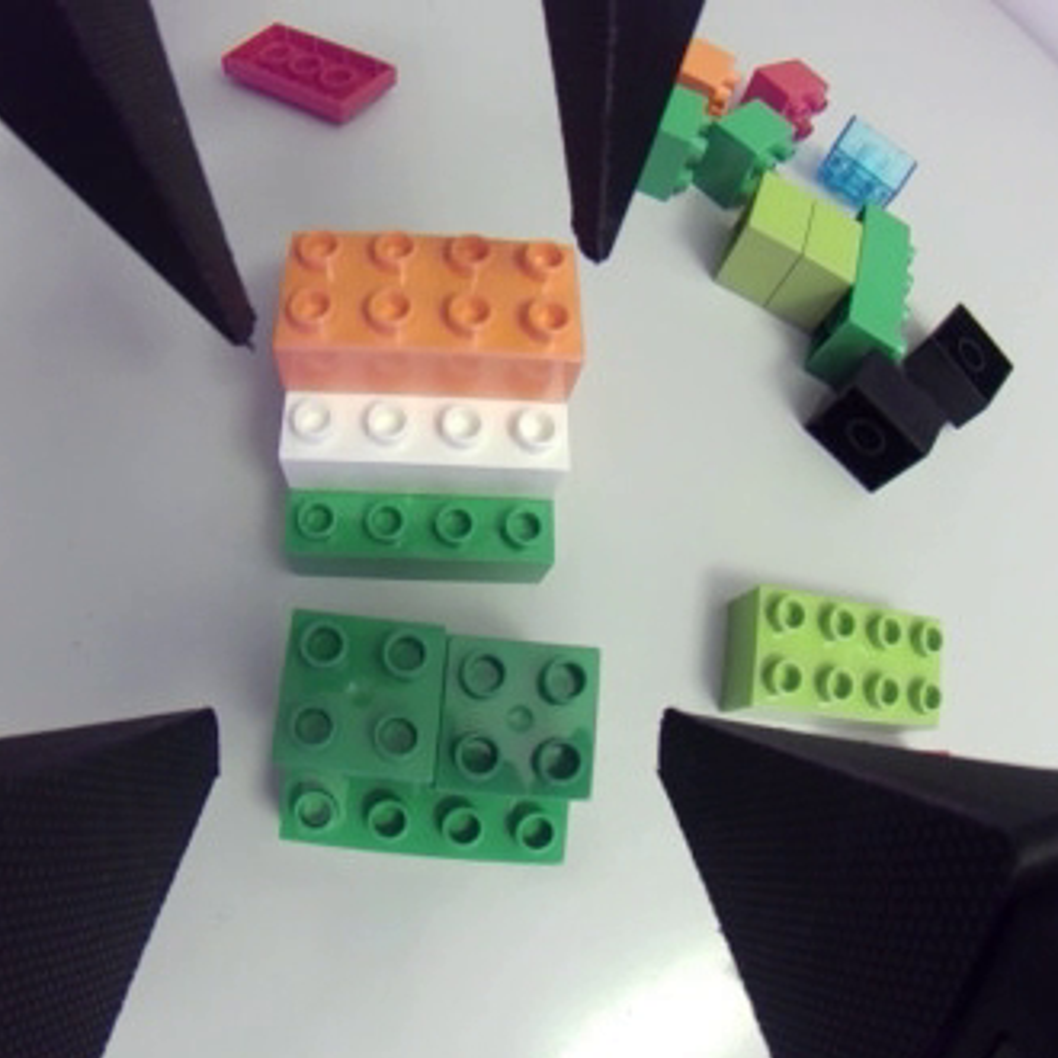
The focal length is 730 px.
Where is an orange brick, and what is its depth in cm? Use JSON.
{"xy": [418, 315], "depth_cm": 14.2}
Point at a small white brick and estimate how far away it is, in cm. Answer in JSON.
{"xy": [360, 437], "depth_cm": 15.5}
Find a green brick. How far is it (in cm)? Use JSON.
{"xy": [838, 658], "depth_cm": 16.7}
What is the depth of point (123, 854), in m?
0.078
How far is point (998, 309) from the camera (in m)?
0.236
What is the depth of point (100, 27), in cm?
7.0
